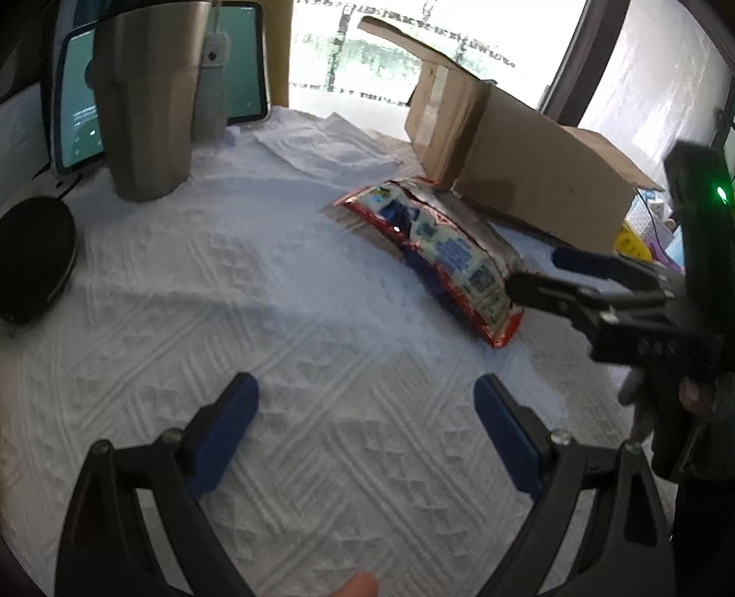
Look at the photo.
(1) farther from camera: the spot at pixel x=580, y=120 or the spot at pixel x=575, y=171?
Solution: the spot at pixel x=580, y=120
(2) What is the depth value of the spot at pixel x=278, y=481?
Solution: 9.3 cm
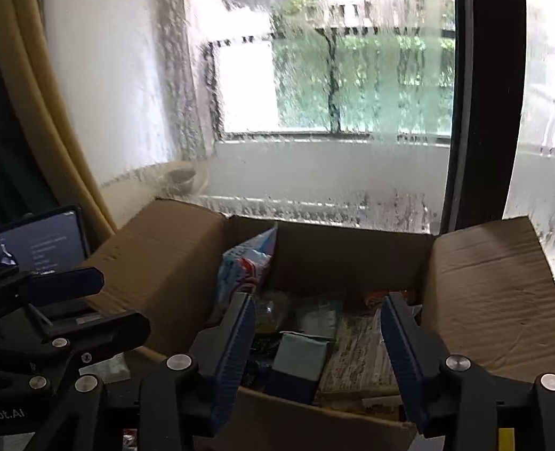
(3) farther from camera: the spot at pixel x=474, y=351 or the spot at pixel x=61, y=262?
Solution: the spot at pixel x=61, y=262
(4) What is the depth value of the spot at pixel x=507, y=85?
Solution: 26.9 cm
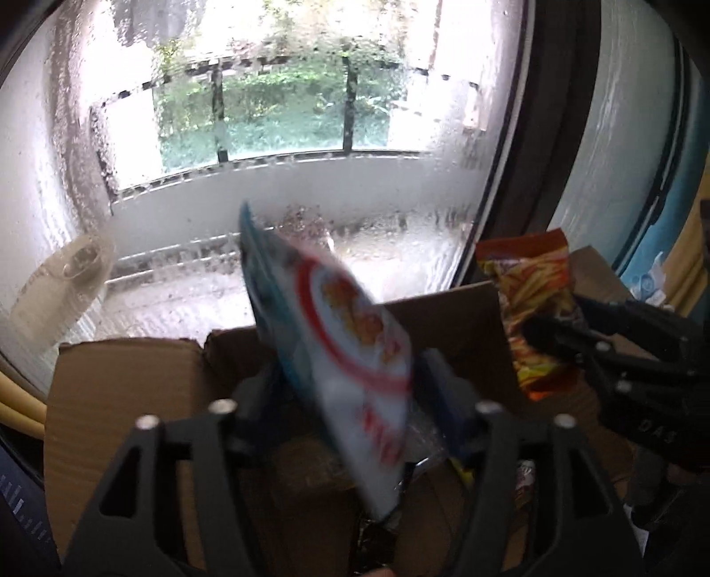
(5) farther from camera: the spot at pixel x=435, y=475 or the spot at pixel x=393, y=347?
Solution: the spot at pixel x=435, y=475
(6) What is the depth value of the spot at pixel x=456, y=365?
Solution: 29.0 cm
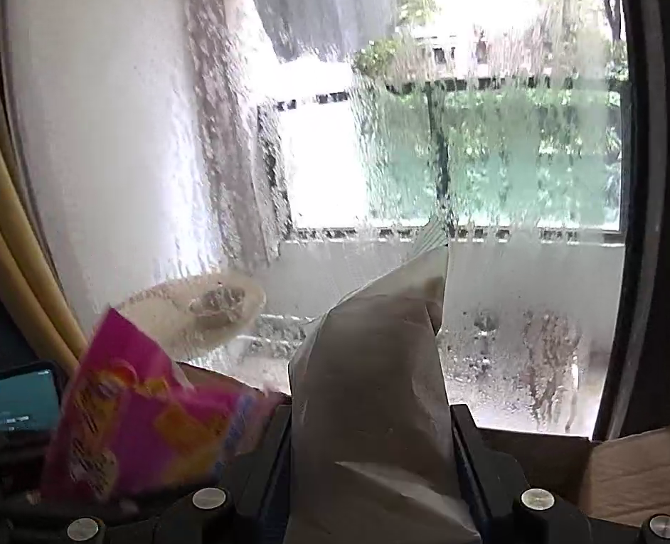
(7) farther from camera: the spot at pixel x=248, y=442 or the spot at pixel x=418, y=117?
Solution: the spot at pixel x=418, y=117
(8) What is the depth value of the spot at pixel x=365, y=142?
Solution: 34.6 cm
